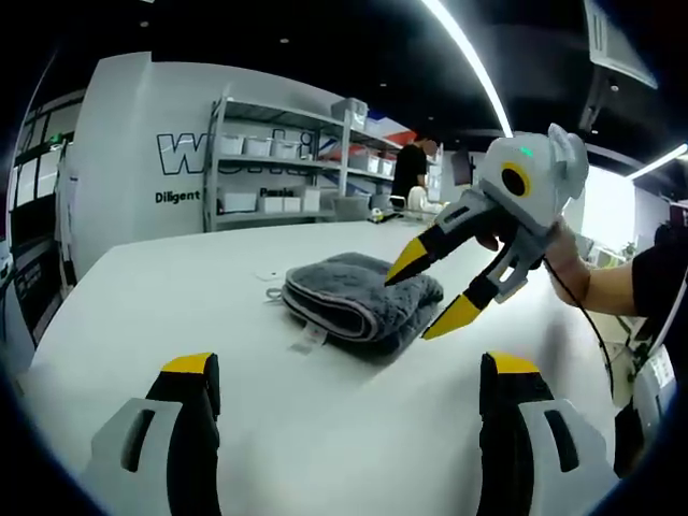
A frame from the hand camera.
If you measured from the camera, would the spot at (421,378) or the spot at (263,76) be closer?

The spot at (421,378)

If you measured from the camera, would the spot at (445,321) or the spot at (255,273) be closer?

The spot at (445,321)

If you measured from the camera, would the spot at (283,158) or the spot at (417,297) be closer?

The spot at (417,297)

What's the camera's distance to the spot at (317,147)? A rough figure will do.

2.90m

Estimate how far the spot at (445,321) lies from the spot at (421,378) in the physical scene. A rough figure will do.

0.07m

